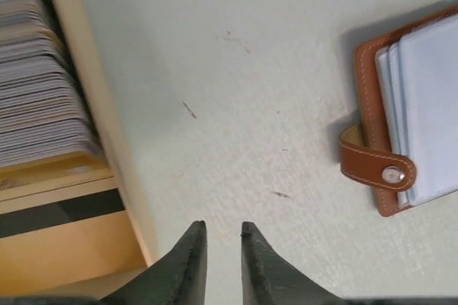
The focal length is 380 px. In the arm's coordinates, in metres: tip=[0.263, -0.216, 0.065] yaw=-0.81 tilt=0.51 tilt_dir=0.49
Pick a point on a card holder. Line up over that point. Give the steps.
Card holder: at (384, 169)
Going straight down, the gripper lands at: (207, 174)
Offset right in the picture ≈ 0.085 m
Offset up in the picture ≈ 0.008 m
Picture right, in the arm's axes = (cos(yaw), sin(yaw)) = (cos(-0.81), sin(-0.81)) = (0.689, -0.724)
Picture up, in the arm's axes = (-sin(yaw), cos(yaw)) = (0.724, 0.689)
Move = offset right * picture right + offset up * picture up = 0.085 * (0.689, -0.724) + 0.008 * (0.724, 0.689) = (0.064, -0.056) m
Target = tip + move = (0.263, -0.216) + (0.064, -0.056) = (0.327, -0.272) m
Length of the move = sqrt(0.064^2 + (-0.056)^2) = 0.085 m
Already lined up (within 0.02 m)? 0.085 >= 0.02, so no
